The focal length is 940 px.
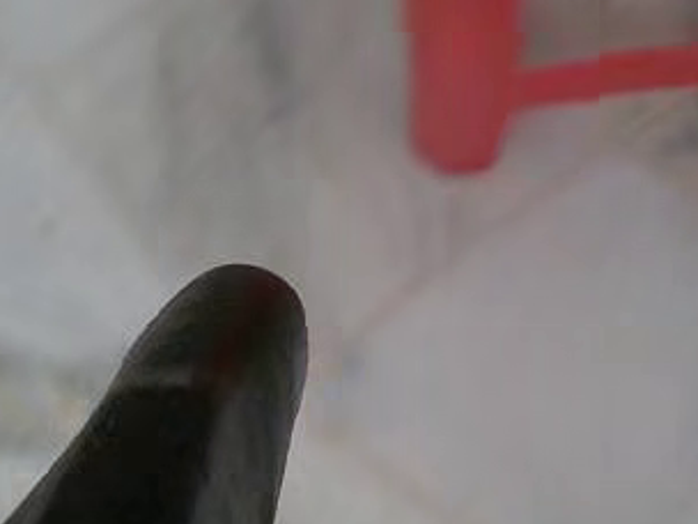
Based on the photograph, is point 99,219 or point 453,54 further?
point 99,219

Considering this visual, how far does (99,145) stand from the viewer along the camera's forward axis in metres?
0.752

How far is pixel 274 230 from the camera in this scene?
0.702m

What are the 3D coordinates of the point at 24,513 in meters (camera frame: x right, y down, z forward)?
(-0.022, 0.017, 0.067)

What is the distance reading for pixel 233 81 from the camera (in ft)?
2.458

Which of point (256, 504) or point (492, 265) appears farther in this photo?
point (492, 265)

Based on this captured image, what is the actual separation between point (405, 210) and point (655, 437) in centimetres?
24.0

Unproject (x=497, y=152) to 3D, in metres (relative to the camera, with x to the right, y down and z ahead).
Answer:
(0.106, -0.077, 0.661)

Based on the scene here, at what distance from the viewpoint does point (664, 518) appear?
0.613m

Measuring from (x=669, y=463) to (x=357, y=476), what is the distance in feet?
0.709

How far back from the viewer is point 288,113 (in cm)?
72.8

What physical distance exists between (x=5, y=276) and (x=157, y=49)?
213 millimetres

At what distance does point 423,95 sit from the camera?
0.579 m

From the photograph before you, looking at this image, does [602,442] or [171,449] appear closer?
[171,449]

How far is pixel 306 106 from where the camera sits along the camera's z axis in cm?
72.7

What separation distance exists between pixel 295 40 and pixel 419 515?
1.238ft

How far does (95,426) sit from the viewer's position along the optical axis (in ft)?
0.244

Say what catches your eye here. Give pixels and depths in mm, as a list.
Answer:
- pale marble tiles [63, 83]: 781 mm
